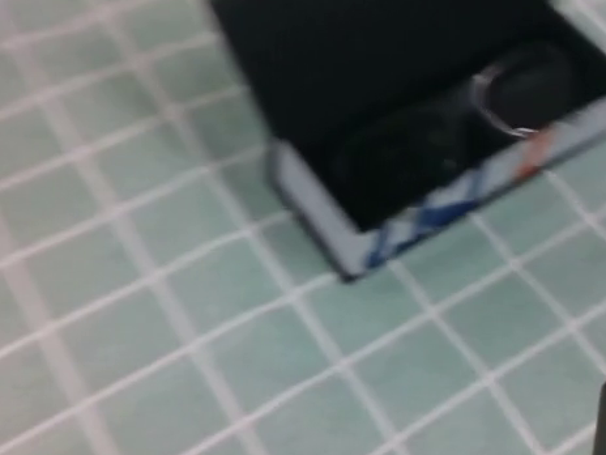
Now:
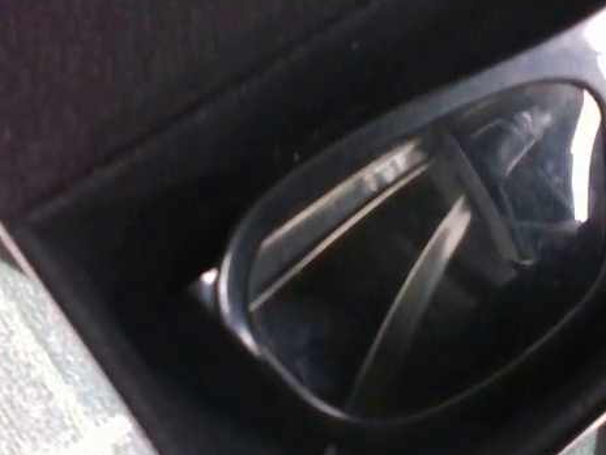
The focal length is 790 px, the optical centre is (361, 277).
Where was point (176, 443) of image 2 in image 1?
[321, 165]
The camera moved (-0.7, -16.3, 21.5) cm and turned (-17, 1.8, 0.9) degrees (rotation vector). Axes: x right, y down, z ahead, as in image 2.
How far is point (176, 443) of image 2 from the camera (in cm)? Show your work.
Match in image 1: (321, 165)
Lens distortion: small
Corrected for the turn = (321, 165) rotated by (17, -1.8, -0.9) degrees = (287, -92)
Disparity in y = -92 - 443 = -535 px
Pixels from centre = -92 - 277 = -369 px
Depth = (focal length · move down - pixels from centre · move ahead) / disparity = (790 · (-16.3) - (-369) · 21.5) / (-535) = (-12877 - (-7933.5)) / (-535) = -4943.5 / (-535) = 9.2 cm
